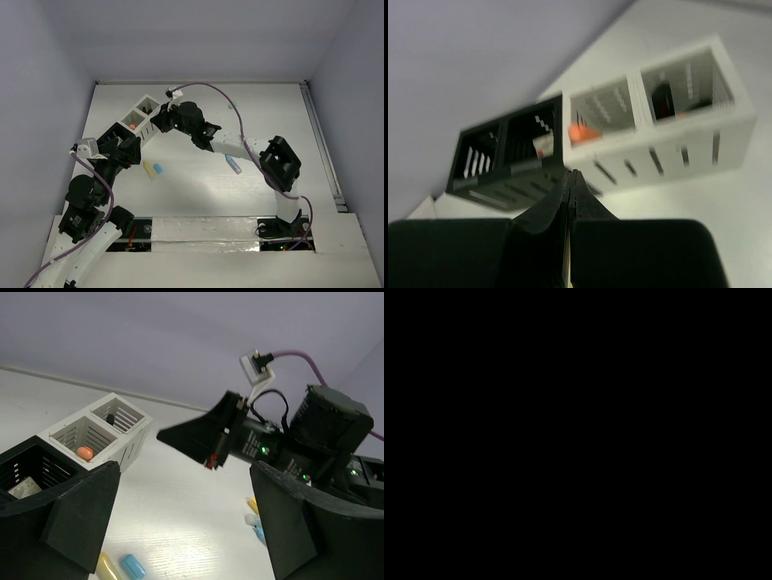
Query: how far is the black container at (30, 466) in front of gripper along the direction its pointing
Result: 10.5 cm
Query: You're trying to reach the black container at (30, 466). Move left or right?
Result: Left
